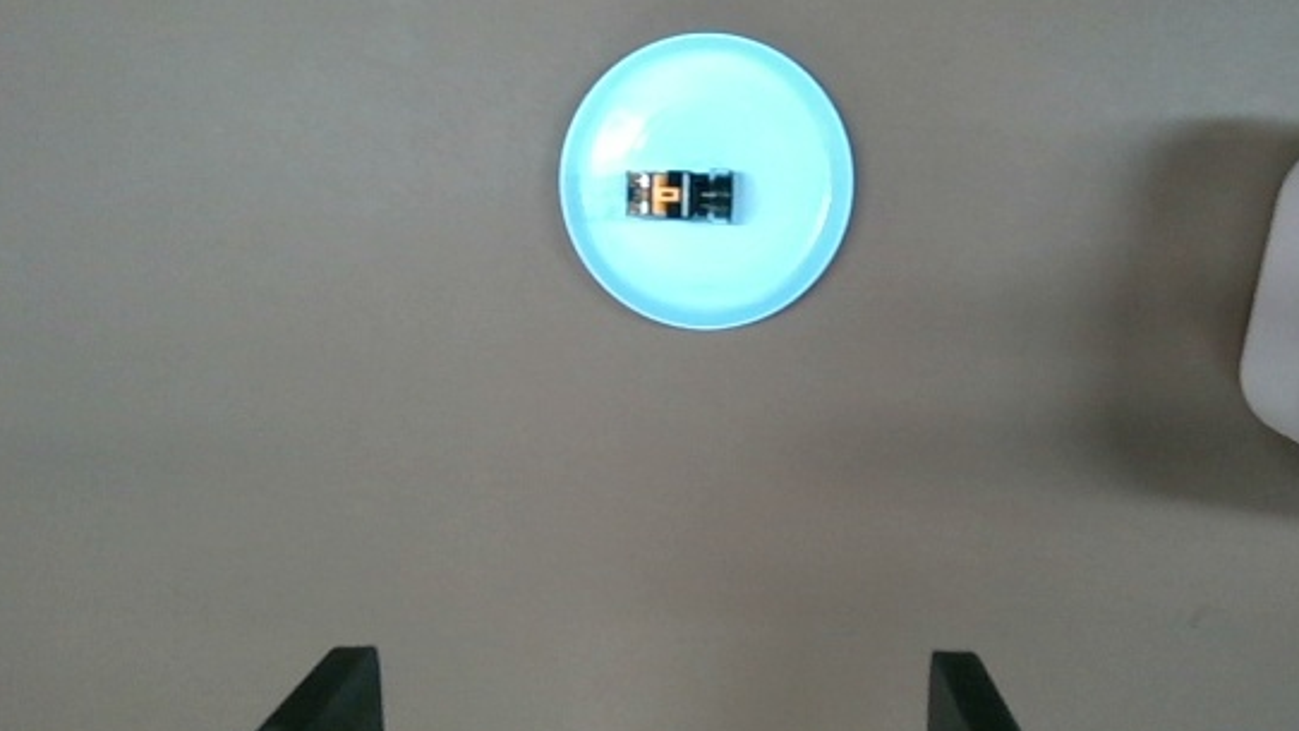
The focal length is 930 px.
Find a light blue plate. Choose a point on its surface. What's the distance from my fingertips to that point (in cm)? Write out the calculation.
Where the fingertips would meet: pixel (656, 701), depth ≈ 16.4 cm
Light blue plate: pixel (698, 101), depth ≈ 59.2 cm
Forward = object depth - fingertip depth = 59.2 - 16.4 = 42.8 cm
Right of the fingertips ≈ 0.0 cm
Down from the fingertips ≈ -22.1 cm
Distance = √(forward² + right² + down²) = √(42.8² + 0.0² + (-22.1)²) = 48.2 cm
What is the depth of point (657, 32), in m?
0.593
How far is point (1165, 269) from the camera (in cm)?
61.0
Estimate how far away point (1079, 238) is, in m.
0.608
